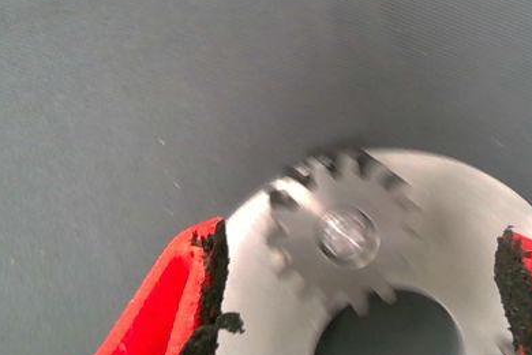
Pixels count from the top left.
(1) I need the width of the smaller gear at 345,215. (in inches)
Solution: 1.8 inches
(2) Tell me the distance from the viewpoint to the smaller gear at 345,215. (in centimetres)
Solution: 16.0 centimetres
